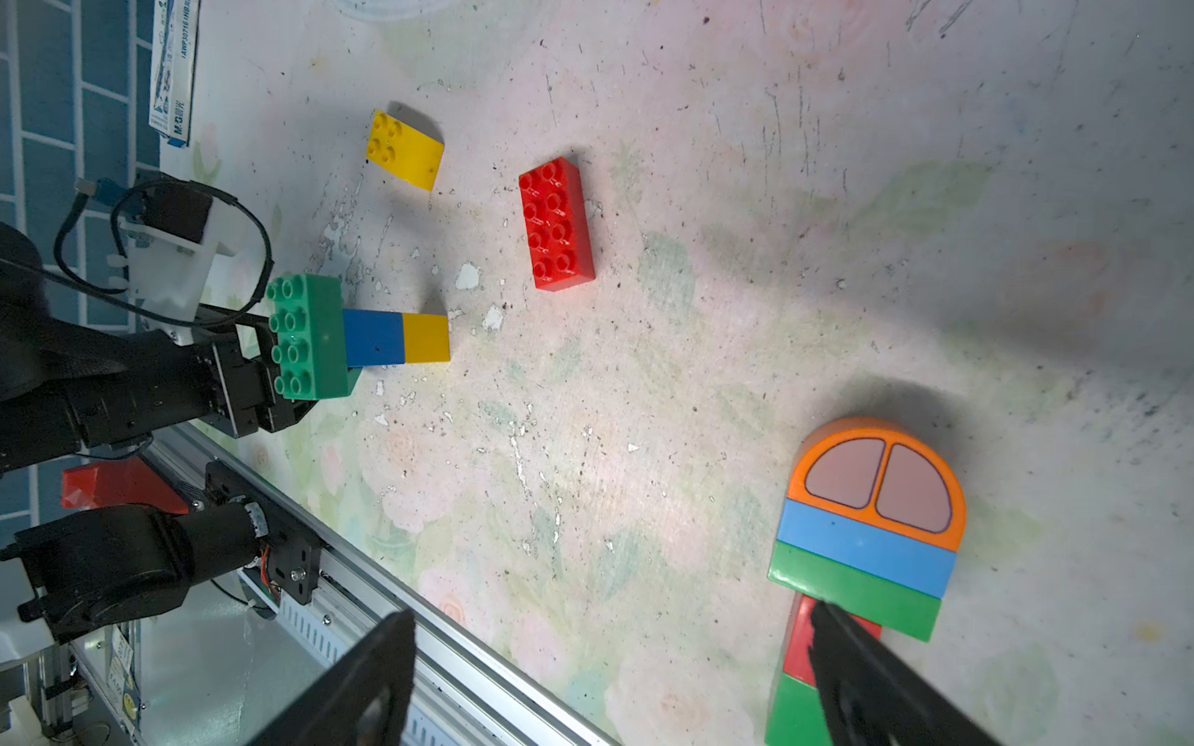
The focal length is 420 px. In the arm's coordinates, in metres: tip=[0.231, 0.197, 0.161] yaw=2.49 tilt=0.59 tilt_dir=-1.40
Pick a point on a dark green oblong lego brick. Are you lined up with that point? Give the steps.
Dark green oblong lego brick: at (790, 705)
Where the gripper would land: (726, 466)
Error right in the picture: about 0.037 m
Error up in the picture: about -0.094 m
Picture right, in the arm's axes = (cos(yaw), sin(yaw)) = (cos(2.49), sin(2.49)) = (-0.795, 0.606)
Picture up, in the arm's axes = (-sin(yaw), cos(yaw)) = (-0.606, -0.795)
Move = error right * picture right + error up * picture up = 0.037 * (-0.795, 0.606) + (-0.094) * (-0.606, -0.795) = (0.028, 0.097) m
Target = tip + move = (0.231, 0.197) + (0.028, 0.097) = (0.259, 0.294) m
Length of the move = sqrt(0.028^2 + 0.097^2) = 0.101 m
Lined up (within 0.02 m)? 0.101 >= 0.02, so no
